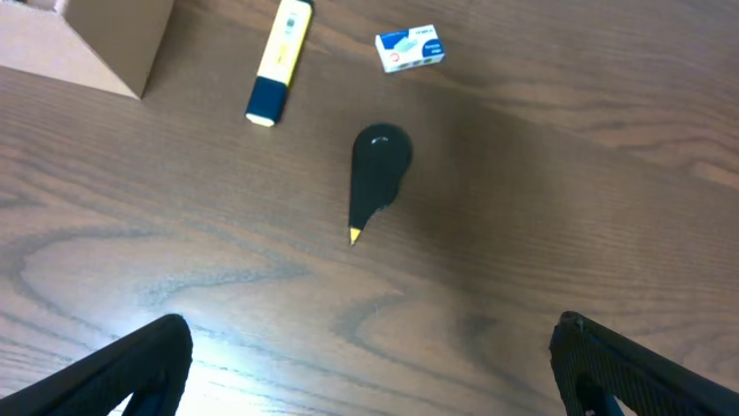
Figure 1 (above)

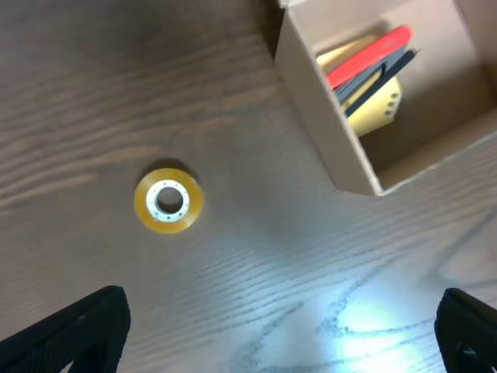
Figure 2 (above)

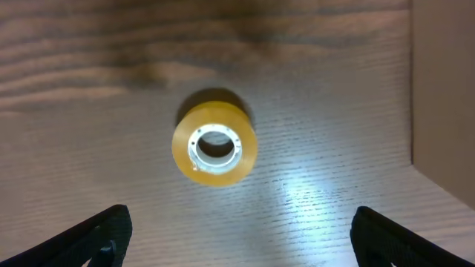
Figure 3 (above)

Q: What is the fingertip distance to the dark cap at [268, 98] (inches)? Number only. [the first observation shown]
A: 9.4
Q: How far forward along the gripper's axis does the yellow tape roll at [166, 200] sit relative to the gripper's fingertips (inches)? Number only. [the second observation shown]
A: 7.6
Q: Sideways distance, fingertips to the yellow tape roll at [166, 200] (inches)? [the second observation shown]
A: left 4.0
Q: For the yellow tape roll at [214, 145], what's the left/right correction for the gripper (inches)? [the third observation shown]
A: left 0.7
